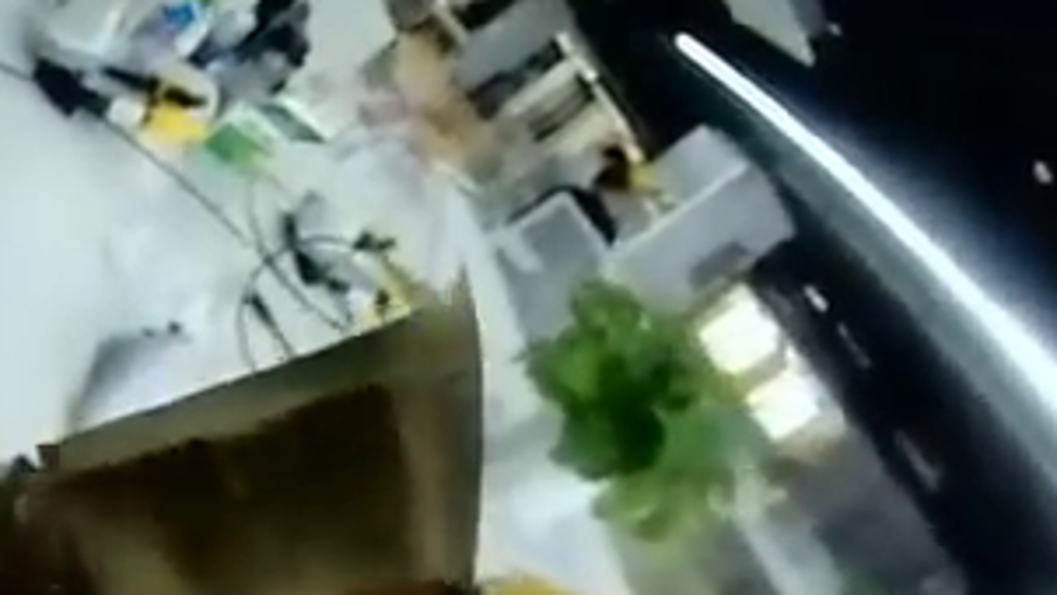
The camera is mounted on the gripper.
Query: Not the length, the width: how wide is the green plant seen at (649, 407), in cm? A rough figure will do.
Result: 22
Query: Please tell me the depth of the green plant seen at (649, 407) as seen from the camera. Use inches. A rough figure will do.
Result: 33
